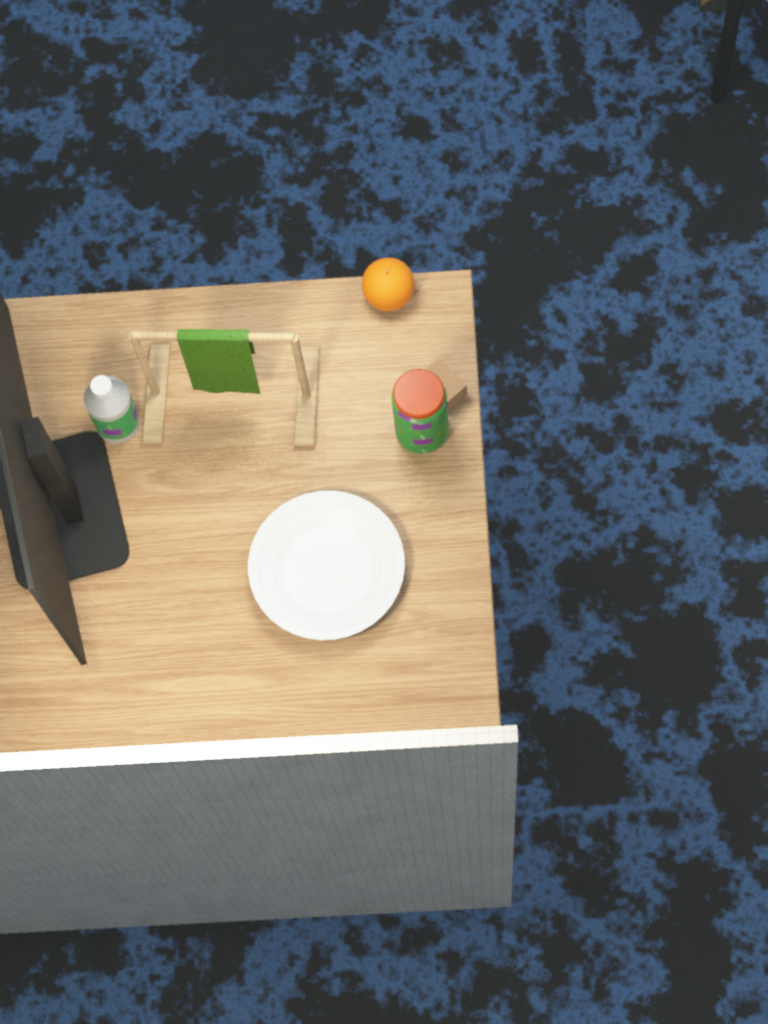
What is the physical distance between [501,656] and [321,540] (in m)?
0.757

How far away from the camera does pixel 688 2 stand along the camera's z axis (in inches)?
161.35

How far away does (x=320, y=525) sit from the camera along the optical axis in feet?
9.869

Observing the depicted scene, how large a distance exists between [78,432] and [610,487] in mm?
1103

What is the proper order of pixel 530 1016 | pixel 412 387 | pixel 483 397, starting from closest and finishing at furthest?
pixel 412 387, pixel 530 1016, pixel 483 397

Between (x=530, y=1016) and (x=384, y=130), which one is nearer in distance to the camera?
(x=530, y=1016)

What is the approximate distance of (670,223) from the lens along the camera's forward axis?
393.5 cm

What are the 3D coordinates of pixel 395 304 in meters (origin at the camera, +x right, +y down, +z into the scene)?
(0.017, -0.309, 3.079)

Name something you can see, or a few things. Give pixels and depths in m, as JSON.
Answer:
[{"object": "monitor", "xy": [69, 493], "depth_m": 2.924}, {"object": "bottle", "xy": [111, 409], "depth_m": 2.975}]

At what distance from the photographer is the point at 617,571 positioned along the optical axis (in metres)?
3.705

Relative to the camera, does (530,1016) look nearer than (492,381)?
Yes

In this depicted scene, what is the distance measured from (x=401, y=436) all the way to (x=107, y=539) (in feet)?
1.490

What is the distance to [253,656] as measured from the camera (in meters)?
2.951

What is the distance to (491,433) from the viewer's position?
380.8 cm

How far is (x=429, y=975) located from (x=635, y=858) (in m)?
0.403

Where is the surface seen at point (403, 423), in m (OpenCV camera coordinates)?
(0.028, -0.126, 2.946)

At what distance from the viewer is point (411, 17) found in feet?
13.515

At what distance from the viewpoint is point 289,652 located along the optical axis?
116.15 inches
